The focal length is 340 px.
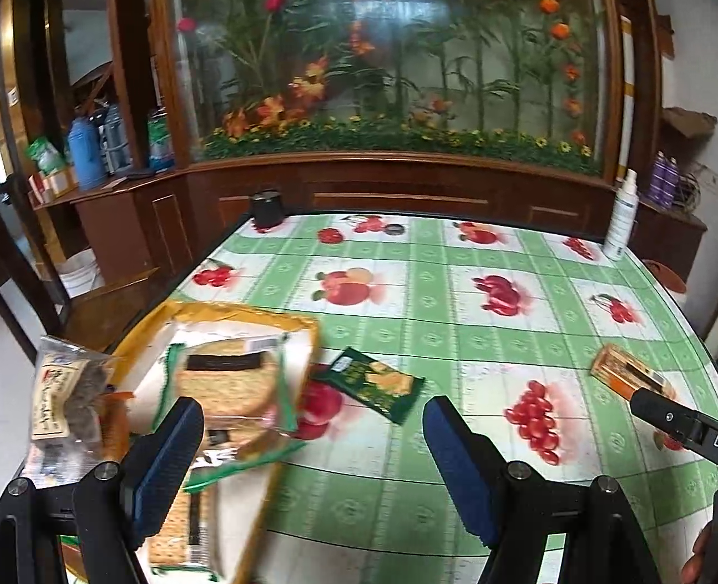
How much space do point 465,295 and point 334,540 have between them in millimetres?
322

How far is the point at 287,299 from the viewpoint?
41.7 centimetres

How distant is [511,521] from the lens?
5.7 cm

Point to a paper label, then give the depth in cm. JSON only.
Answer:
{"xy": [62, 393], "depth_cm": 13.8}

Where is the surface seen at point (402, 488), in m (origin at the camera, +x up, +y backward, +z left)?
(-0.142, -0.220, -0.036)

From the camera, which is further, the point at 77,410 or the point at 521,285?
the point at 521,285

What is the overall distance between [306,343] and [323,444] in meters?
0.11

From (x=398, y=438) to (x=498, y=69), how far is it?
1.32 meters

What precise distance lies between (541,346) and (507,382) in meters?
0.08

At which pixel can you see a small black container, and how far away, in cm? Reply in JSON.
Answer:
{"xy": [267, 208], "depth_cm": 58.2}

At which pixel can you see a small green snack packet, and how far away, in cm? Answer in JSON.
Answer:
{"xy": [375, 382], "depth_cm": 29.5}

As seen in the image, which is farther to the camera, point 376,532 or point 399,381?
point 399,381

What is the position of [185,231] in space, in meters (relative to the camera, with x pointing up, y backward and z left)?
(0.279, -1.361, 0.758)

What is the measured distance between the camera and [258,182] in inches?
49.42

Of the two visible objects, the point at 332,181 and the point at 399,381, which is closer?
the point at 399,381

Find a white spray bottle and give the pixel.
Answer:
(623, 216)

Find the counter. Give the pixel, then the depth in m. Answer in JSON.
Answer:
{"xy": [440, 321], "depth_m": 0.379}

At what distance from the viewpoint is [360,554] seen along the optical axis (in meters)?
0.18

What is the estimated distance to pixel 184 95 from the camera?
1100 mm

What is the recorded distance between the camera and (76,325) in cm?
77.2

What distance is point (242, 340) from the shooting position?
23.9cm

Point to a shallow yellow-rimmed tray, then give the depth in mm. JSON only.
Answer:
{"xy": [298, 327], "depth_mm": 329}

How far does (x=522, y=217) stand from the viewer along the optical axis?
123.1 cm
